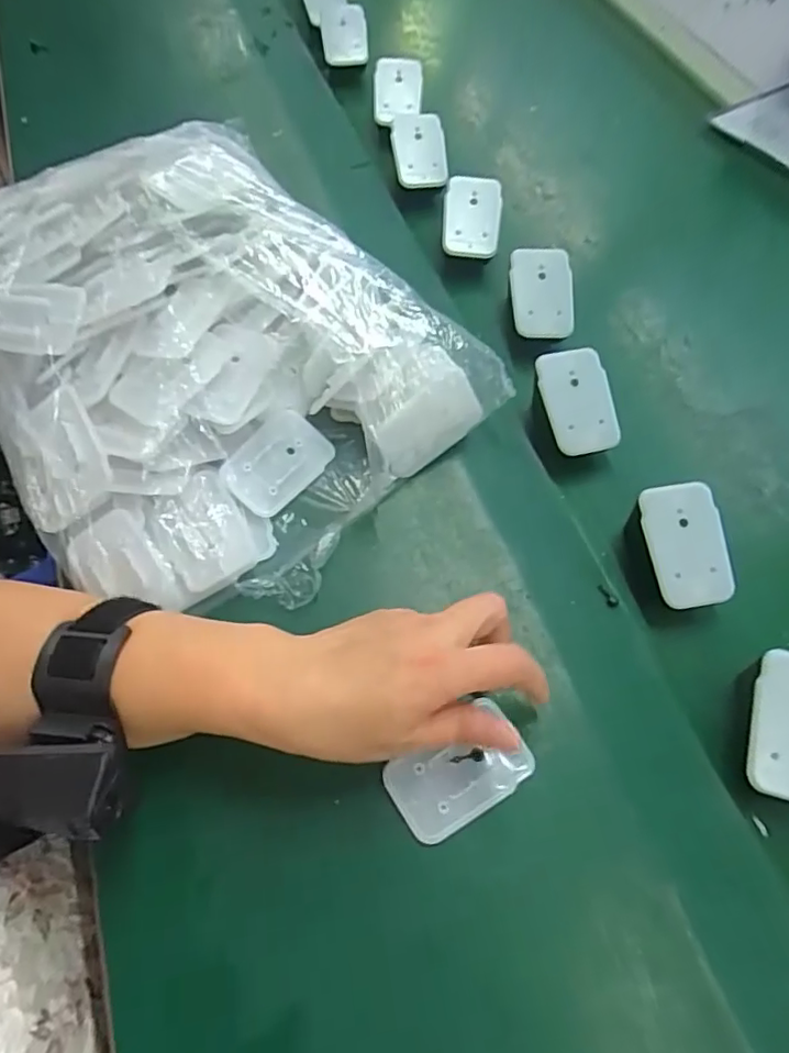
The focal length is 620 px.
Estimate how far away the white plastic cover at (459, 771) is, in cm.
30.4
